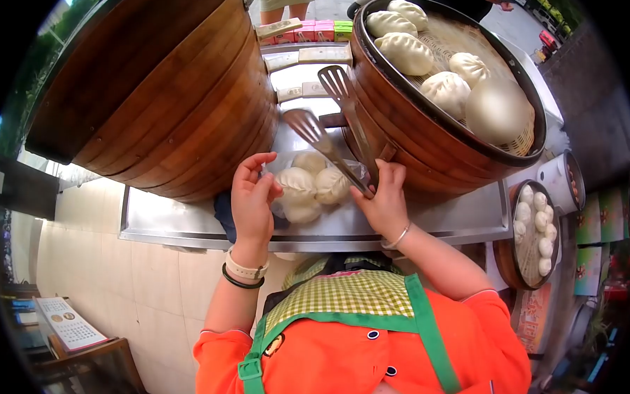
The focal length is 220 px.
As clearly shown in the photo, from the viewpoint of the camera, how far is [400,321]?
0.178 meters

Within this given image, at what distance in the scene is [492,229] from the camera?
45.5cm

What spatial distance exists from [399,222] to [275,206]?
227mm

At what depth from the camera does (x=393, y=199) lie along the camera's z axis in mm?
317

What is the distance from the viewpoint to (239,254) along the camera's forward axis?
0.894 feet

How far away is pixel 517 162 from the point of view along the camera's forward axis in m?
0.202

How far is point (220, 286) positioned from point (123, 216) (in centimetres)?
51.3

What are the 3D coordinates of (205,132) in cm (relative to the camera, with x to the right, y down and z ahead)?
(-15.9, -9.5, 27.5)

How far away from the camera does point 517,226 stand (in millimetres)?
480

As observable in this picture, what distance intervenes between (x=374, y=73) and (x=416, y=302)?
28.7 cm

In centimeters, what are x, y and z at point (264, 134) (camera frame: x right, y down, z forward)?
(-10.9, -13.5, 44.6)

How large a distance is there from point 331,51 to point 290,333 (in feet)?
1.281

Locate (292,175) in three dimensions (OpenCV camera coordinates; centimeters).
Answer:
(-4.2, -4.1, 40.0)

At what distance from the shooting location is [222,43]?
20.5cm

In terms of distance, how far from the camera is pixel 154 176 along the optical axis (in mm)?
273

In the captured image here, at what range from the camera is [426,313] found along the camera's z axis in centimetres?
17.7
